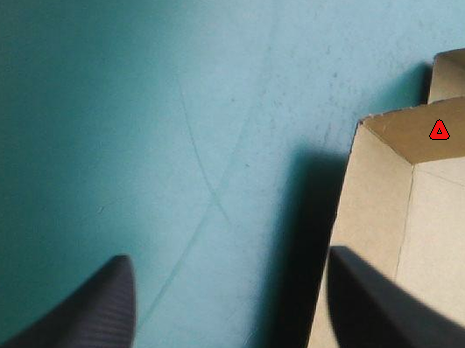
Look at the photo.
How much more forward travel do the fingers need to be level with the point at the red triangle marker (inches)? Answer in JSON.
{"estimate_in": 7.4}
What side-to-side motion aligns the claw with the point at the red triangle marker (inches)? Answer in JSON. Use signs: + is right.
{"right_in": 5.8}
